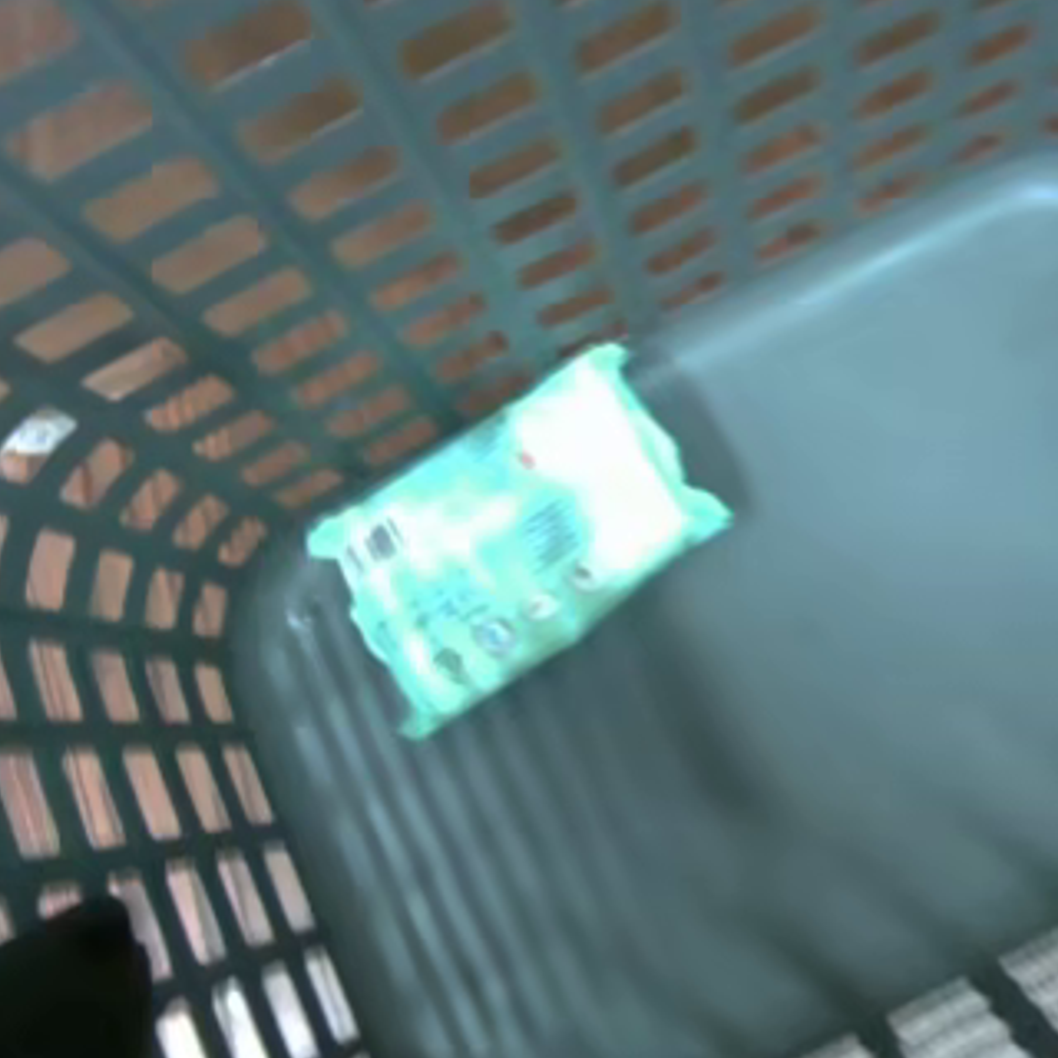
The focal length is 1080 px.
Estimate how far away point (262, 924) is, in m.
0.314
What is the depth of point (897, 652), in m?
0.352
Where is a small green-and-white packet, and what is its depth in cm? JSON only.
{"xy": [510, 537], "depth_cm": 34.7}
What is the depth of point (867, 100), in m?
0.308
